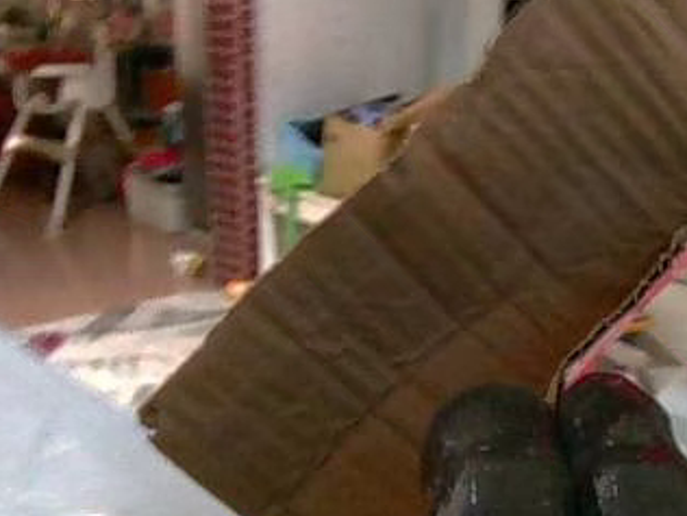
(1) Is the point at (196, 449) in front of the point at (642, 427), as seen from the camera? (yes/no)
Solution: no
(2) Is the point at (166, 421) in front of the point at (42, 460), as seen from the camera? (yes/no)
Solution: yes
(3) Give the 3D distance separating the point at (377, 218) and the point at (196, 449). Give it in centimetres. Use a full sentence.
Solution: distance from the point at (377, 218) to the point at (196, 449) is roughly 4.6 cm
